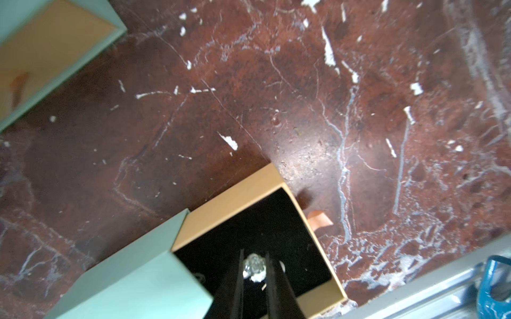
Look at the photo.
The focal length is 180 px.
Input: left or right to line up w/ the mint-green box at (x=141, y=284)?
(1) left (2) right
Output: 1
